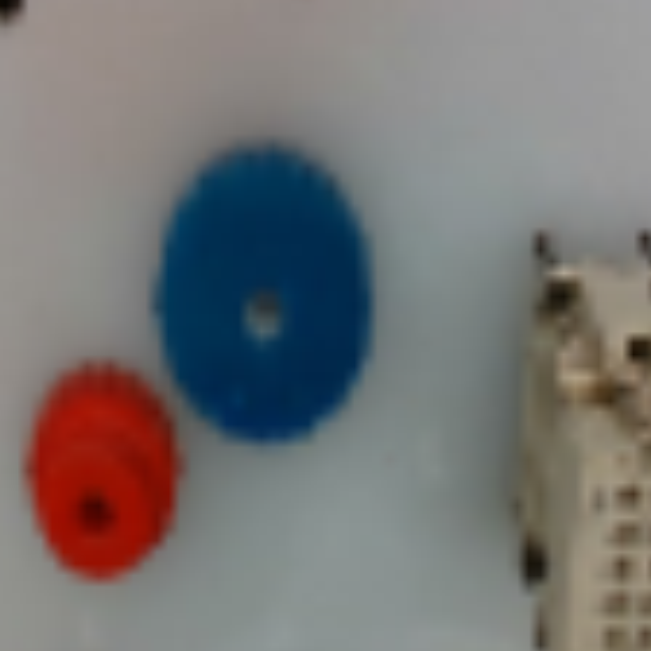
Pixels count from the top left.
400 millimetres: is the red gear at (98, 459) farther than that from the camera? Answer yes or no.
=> No
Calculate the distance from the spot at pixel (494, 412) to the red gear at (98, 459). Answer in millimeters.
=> 137 millimetres
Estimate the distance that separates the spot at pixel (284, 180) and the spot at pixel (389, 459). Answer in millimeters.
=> 103 millimetres
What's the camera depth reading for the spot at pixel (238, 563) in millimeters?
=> 308 millimetres
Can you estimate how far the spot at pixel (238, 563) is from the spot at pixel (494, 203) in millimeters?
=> 155 millimetres
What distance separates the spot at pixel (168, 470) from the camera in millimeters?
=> 293 millimetres
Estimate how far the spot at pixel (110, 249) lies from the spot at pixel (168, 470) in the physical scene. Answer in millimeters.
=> 78 millimetres
